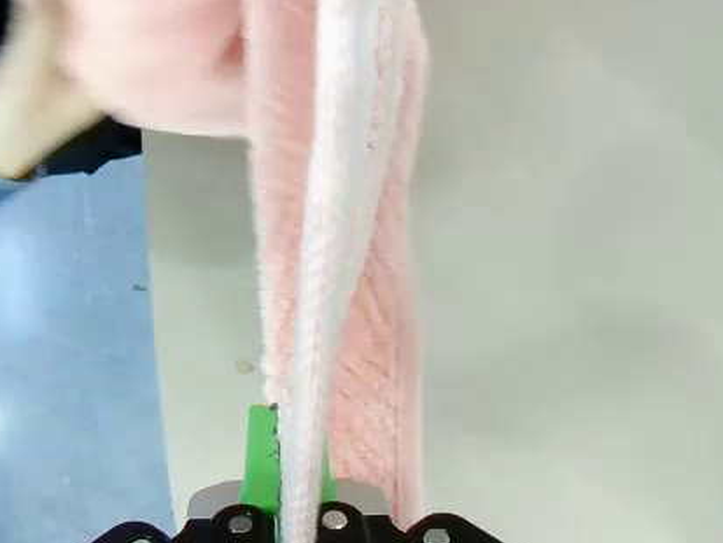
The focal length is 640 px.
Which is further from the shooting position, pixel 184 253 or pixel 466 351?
pixel 184 253

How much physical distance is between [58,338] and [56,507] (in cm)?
85.4

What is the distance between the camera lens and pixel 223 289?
56.7cm

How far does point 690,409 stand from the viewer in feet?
1.547

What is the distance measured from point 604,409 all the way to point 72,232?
5.428ft

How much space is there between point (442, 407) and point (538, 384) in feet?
0.283

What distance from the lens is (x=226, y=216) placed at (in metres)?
0.542

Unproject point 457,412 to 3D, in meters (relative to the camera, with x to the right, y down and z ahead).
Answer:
(0.084, 0.121, 0.536)

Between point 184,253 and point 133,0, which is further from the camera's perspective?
point 184,253

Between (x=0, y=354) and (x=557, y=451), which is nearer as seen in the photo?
(x=557, y=451)

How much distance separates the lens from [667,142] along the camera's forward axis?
41.8 centimetres

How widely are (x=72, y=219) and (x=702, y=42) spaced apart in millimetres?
1732

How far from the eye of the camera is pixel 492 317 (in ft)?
1.643

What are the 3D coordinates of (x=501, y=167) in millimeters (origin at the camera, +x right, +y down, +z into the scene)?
(105, -77, 462)

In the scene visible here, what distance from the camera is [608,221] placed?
45.0cm

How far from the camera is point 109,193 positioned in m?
1.663

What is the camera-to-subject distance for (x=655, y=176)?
428 mm

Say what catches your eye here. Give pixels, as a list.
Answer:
- towel (329, 191)
